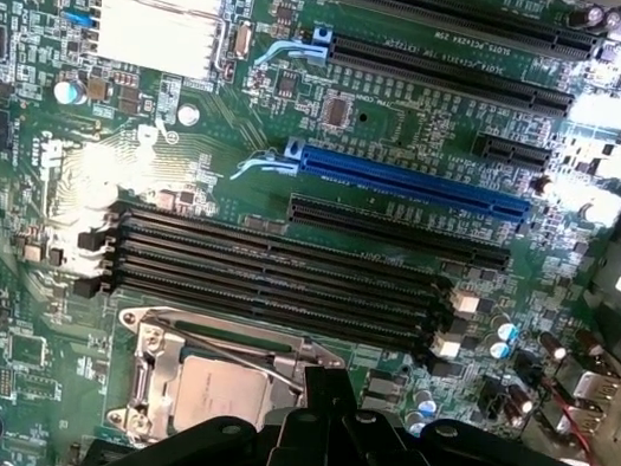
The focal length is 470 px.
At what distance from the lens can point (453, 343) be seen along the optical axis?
0.616 ft

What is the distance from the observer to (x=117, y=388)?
0.214m

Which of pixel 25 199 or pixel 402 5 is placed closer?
pixel 402 5

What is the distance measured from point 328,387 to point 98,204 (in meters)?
0.122

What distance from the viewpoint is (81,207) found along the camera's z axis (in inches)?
7.39

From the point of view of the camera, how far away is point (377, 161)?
0.602 feet

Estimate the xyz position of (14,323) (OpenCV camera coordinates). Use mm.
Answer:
(-134, 41, 204)

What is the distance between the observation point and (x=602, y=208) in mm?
191

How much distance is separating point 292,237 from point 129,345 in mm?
91

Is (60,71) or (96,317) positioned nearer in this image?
(60,71)

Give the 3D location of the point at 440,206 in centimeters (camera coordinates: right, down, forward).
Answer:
(5.2, -1.1, 18.9)

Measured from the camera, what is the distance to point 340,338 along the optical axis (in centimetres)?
20.2

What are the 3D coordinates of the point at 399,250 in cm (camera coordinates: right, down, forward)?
(3.7, 0.7, 19.4)

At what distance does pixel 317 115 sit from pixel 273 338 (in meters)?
0.097

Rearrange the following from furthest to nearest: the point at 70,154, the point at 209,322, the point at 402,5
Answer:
the point at 209,322 > the point at 70,154 > the point at 402,5

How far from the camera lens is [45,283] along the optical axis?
7.79 inches

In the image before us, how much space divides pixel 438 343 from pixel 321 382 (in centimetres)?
7.4

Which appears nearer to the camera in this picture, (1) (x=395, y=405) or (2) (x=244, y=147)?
(2) (x=244, y=147)

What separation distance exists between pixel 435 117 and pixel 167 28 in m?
0.103

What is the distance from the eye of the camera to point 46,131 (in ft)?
0.585

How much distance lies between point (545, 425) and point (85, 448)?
0.723 feet

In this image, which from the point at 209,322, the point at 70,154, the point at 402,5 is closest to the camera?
the point at 402,5

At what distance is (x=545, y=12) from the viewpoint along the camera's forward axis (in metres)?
0.168
